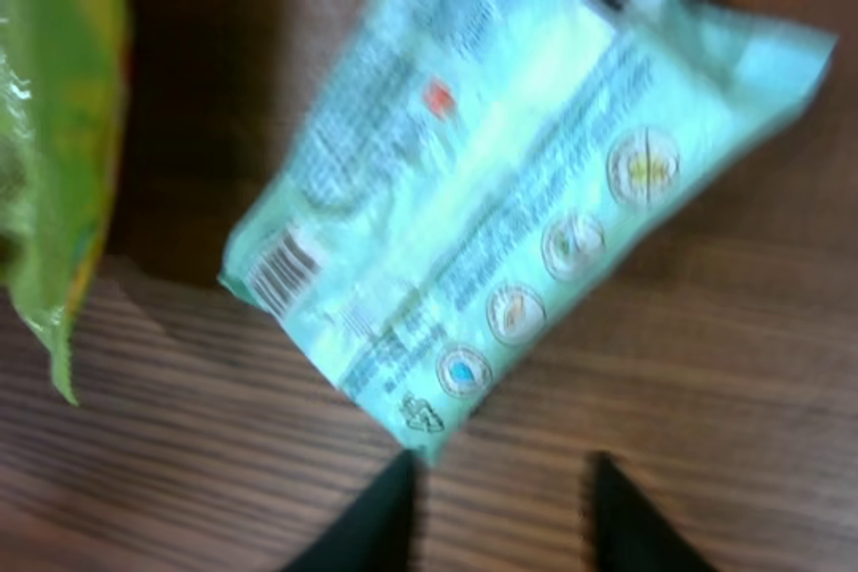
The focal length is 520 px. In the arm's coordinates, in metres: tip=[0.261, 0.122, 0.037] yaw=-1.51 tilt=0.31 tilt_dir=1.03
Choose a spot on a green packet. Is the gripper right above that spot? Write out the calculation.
Green packet: at (528, 121)
Spot straight below the gripper: (550, 367)
Gap right in the picture ≈ 0.000 m
Gap up in the picture ≈ 0.062 m
Picture right, in the arm's axes = (cos(yaw), sin(yaw)) = (cos(-1.51), sin(-1.51)) = (0.061, -0.998)
Picture up, in the arm's axes = (-sin(yaw), cos(yaw)) = (0.998, 0.061)
Move = gap right × picture right + gap up × picture up = 0.000 × (0.061, -0.998) + 0.062 × (0.998, 0.061) = (0.062, 0.004) m
Goal = tip + move = (0.261, 0.122) + (0.062, 0.004) = (0.323, 0.126) m
Distance to move = √(0.062² + 0.004²) = 0.062 m
Lined up (within 0.02 m)? 0.062 ≥ 0.02, so no
